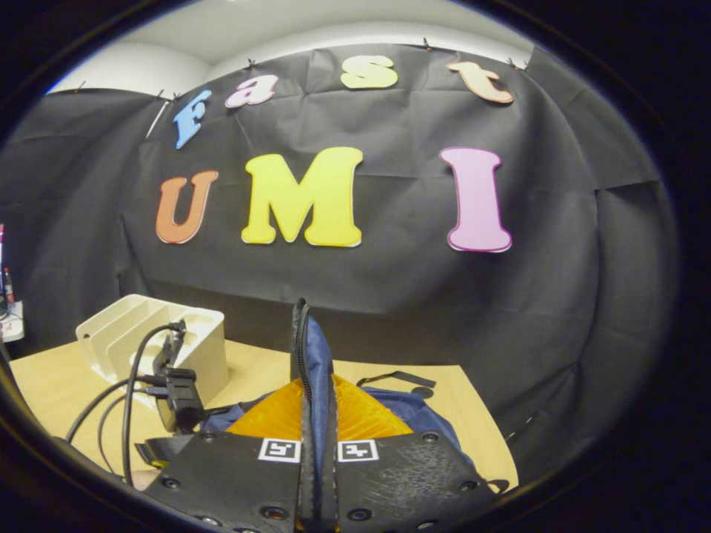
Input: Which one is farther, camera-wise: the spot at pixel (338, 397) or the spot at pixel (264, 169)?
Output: spot at pixel (264, 169)
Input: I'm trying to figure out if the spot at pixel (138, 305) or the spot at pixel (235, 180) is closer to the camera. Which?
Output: spot at pixel (138, 305)
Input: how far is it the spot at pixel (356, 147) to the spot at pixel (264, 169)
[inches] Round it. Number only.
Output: 11
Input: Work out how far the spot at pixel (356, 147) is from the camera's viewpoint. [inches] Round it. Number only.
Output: 25
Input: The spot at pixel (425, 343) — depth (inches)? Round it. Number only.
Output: 24
